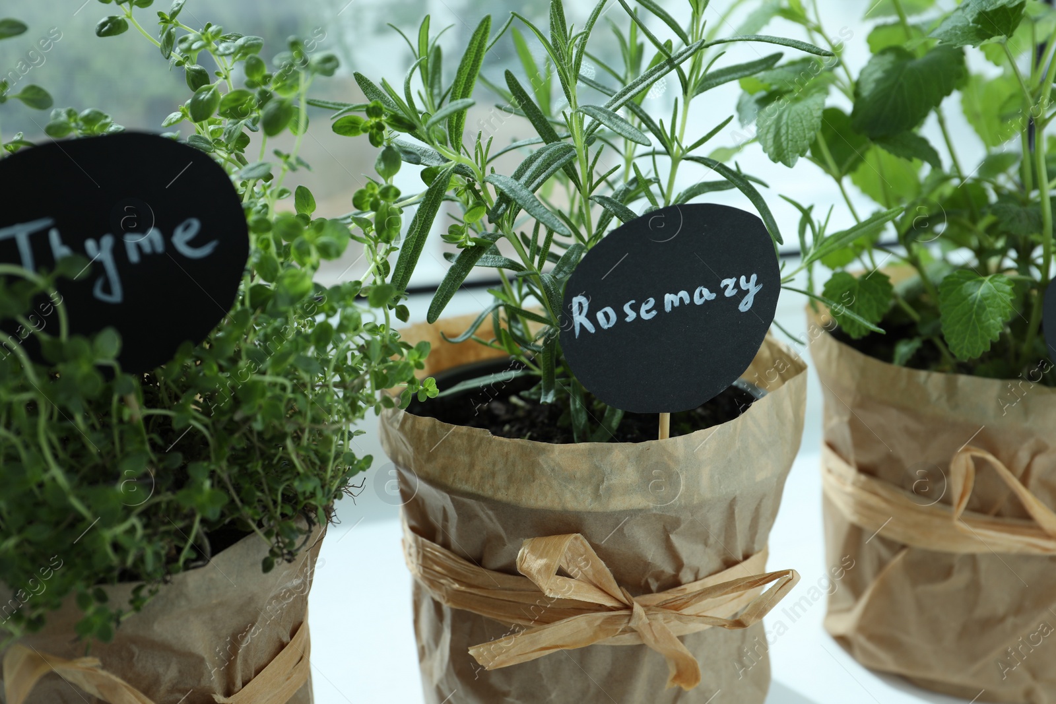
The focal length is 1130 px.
<question>Could you tell me how far apart pixel column 653, row 552 and the green leaf seen at column 468, row 78 really are? Use a full sentence.</question>
<answer>distance from pixel column 653, row 552 to the green leaf seen at column 468, row 78 is roughly 14.9 centimeters</answer>
<question>I'm checking: the tied paper ribbon seen at column 591, row 603 further than 20 centimeters from the camera? Reply YES or NO.</question>
<answer>YES</answer>
<question>Report the depth value at the green leaf seen at column 468, row 78. Use a full sentence.</question>
<answer>The image puts the green leaf seen at column 468, row 78 at a depth of 33.3 centimeters.</answer>
<question>What's the depth to the oval chalkboard tag seen at column 672, row 307? Use a full sentence.</question>
<answer>The oval chalkboard tag seen at column 672, row 307 lies at roughly 32.1 centimeters from the camera.</answer>
<question>What depth would a depth sensor at the camera report for pixel column 653, row 552? Use a full sentence.</question>
<answer>In this image, the depth of pixel column 653, row 552 is roughly 33.2 centimeters.</answer>
<question>closer to camera: pixel column 908, row 457 or pixel column 491, row 573? Use a full sentence.</question>
<answer>Between pixel column 908, row 457 and pixel column 491, row 573, the one closer to the camera is pixel column 491, row 573.</answer>
<question>Pixel column 206, row 185 — depth? Use a full sentence.</question>
<answer>Along the camera's viewing axis, pixel column 206, row 185 is 27.7 centimeters out.</answer>
